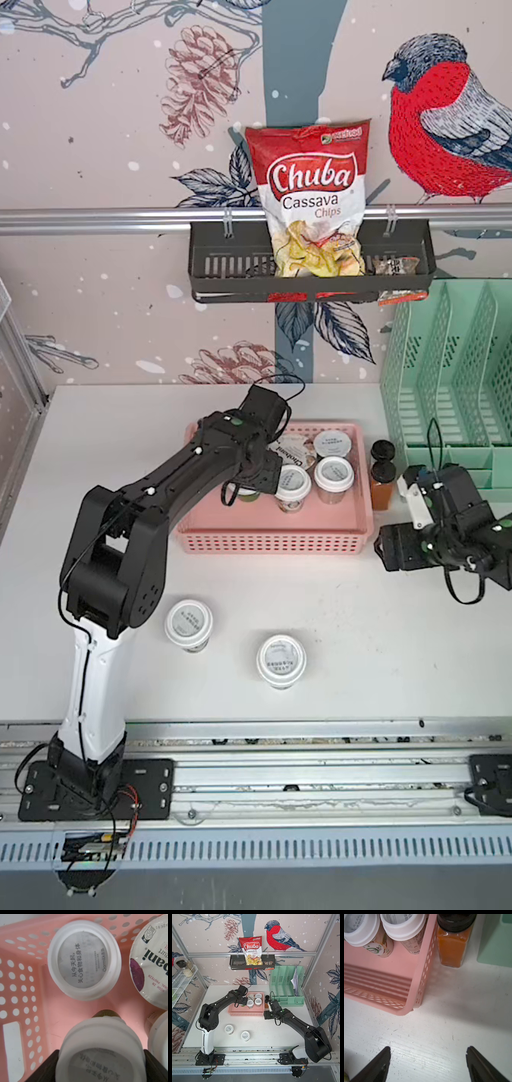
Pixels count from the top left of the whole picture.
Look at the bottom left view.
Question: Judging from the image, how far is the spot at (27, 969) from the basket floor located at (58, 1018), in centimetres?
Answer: 9 centimetres

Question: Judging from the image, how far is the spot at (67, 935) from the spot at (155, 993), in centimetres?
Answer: 10 centimetres

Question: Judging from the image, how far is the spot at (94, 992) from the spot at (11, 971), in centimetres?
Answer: 12 centimetres

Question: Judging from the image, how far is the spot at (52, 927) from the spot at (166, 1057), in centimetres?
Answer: 16 centimetres

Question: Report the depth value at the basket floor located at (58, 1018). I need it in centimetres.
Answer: 19 centimetres

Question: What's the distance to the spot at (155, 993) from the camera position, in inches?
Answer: 4 inches

